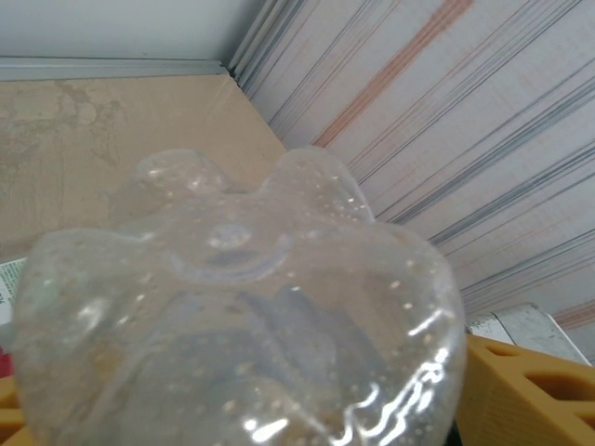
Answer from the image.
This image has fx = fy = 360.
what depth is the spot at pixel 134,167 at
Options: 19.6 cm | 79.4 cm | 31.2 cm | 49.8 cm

49.8 cm

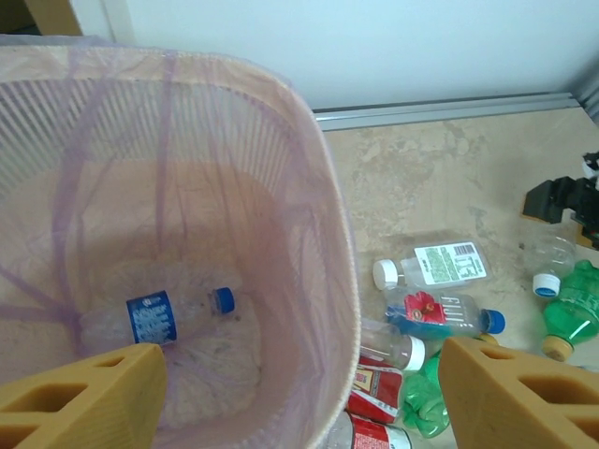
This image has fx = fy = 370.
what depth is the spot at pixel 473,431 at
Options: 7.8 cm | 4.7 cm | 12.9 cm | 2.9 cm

7.8 cm

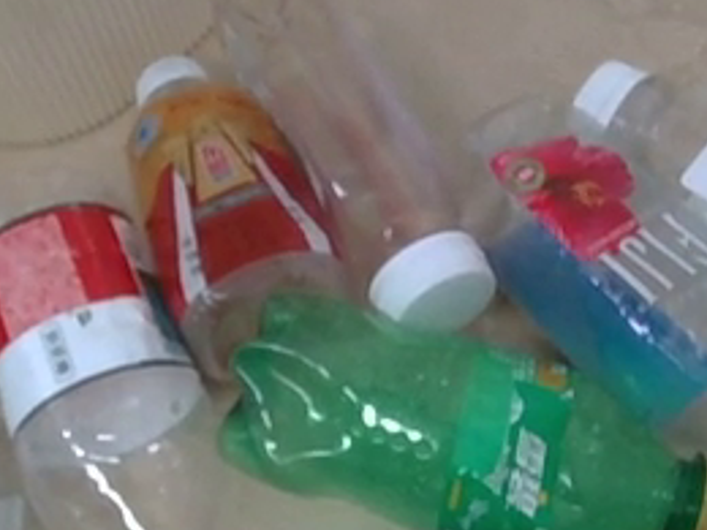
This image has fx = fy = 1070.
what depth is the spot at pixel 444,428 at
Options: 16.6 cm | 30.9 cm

30.9 cm

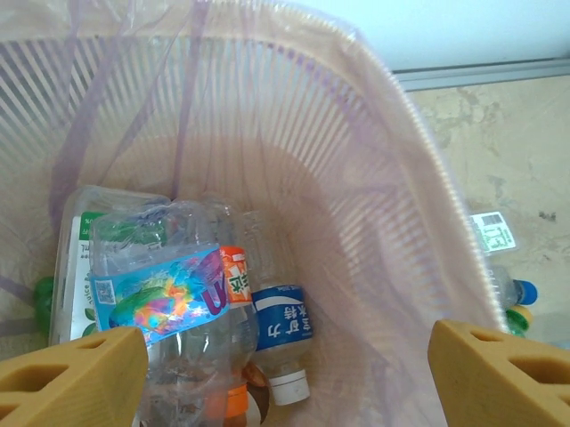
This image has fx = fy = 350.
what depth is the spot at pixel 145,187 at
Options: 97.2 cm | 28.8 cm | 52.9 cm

28.8 cm

